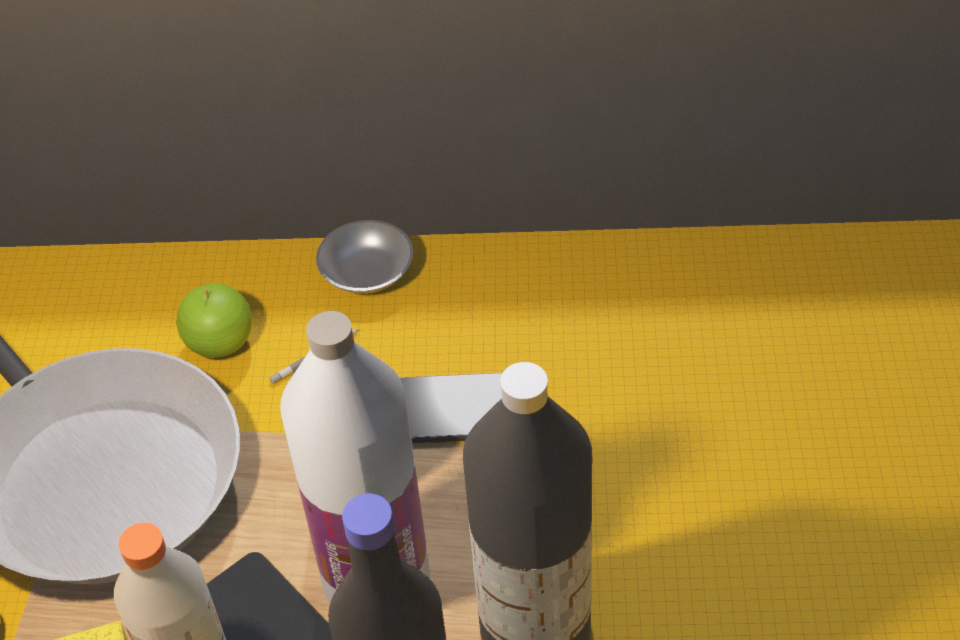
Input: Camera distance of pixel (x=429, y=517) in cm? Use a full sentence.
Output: From the lens, pixel (x=429, y=517) is about 129cm away.
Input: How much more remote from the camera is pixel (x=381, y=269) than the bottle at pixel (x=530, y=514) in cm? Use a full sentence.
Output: The depth offset of pixel (x=381, y=269) relative to the bottle at pixel (x=530, y=514) is 46cm.
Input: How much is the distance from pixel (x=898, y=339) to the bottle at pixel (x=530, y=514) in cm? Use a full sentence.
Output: From pixel (x=898, y=339) to the bottle at pixel (x=530, y=514) it is 52cm.
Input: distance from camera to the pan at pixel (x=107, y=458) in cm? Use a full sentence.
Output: The depth of the pan at pixel (x=107, y=458) is 134cm.
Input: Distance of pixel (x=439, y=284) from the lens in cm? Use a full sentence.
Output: The range from the camera to pixel (x=439, y=284) is 147cm.
